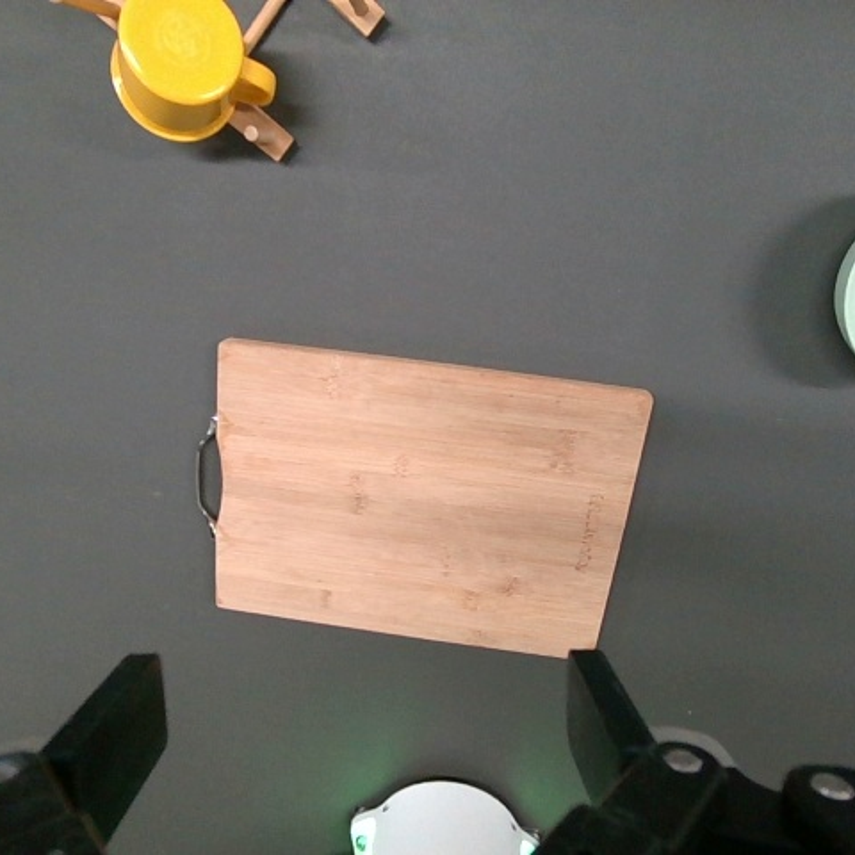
[request] How long is a straight line from the fingertips to the yellow cup?
[reply] Approx. 14.2 in
[request] Do you need to move left to be aligned with the board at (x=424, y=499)? True or false?
[reply] False
[request] In gripper-forward terms, how far away is the board from the tips?
[reply] Approx. 15.3 in
